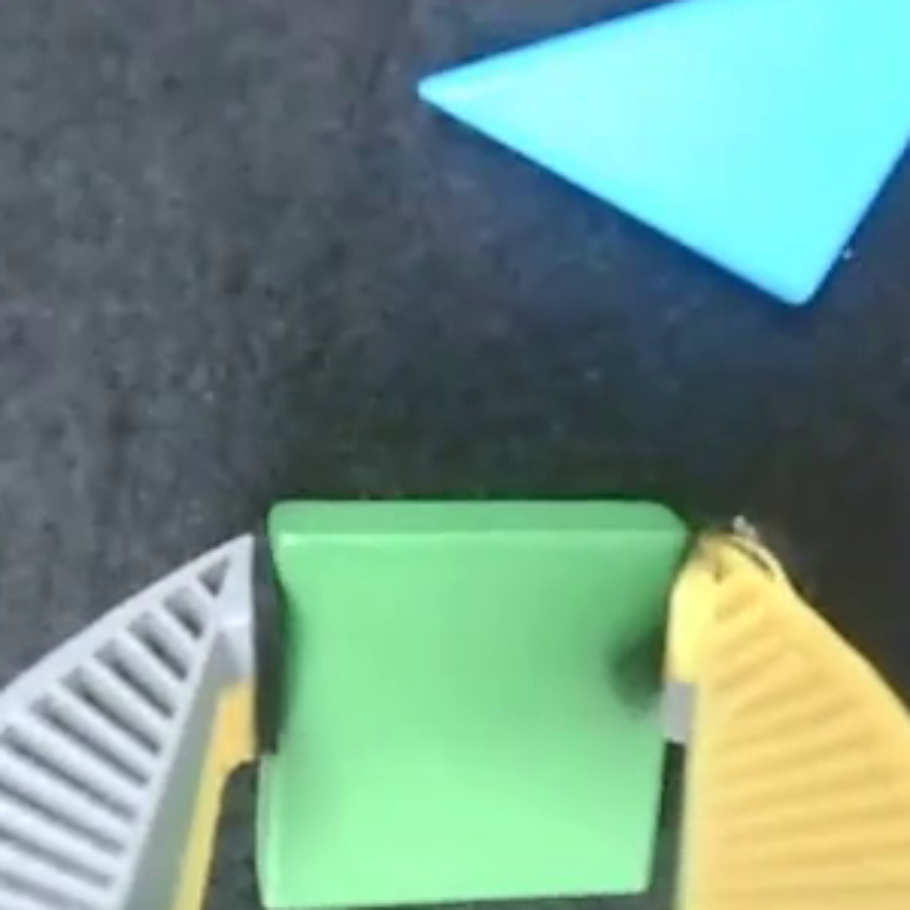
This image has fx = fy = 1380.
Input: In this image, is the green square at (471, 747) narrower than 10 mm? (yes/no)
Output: No
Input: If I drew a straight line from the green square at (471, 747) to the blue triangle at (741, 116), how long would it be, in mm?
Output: 56
